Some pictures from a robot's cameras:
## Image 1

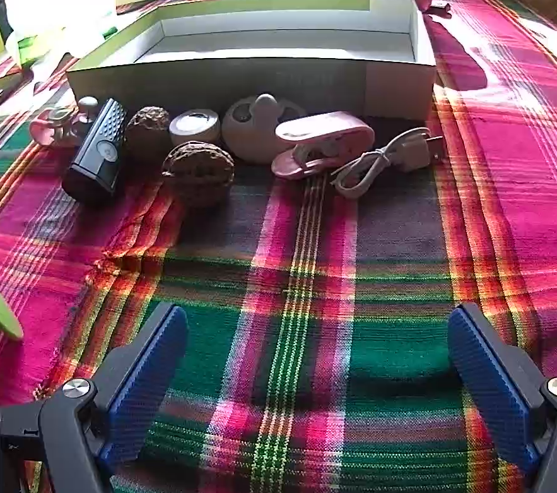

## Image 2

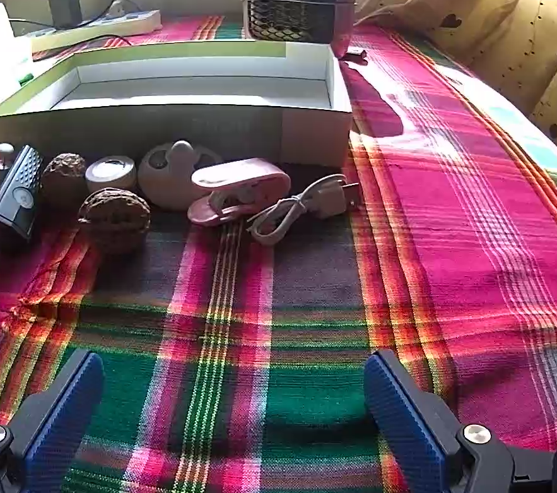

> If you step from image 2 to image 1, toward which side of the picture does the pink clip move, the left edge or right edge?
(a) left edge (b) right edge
(b)
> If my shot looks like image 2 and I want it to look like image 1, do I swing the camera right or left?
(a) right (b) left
(b)
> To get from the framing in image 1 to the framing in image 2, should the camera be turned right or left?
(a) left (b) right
(b)
